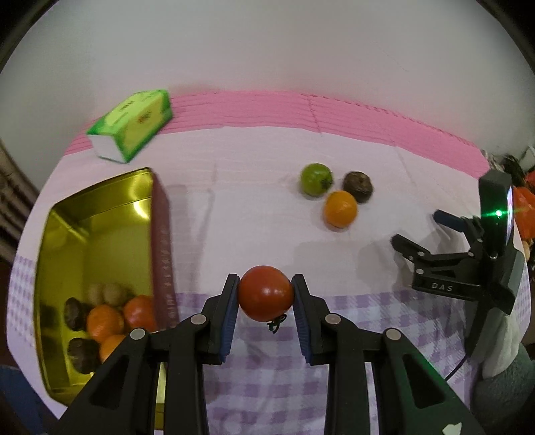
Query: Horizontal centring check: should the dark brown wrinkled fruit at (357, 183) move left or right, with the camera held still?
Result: left
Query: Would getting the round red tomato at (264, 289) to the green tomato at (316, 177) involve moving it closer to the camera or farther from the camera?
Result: farther
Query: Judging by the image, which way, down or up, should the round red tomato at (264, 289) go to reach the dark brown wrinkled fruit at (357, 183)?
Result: up
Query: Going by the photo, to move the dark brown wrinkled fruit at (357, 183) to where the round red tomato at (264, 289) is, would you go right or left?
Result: left
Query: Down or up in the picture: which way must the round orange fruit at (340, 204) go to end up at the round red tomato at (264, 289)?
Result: down
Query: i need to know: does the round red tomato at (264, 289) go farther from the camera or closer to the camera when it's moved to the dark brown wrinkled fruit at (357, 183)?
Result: farther
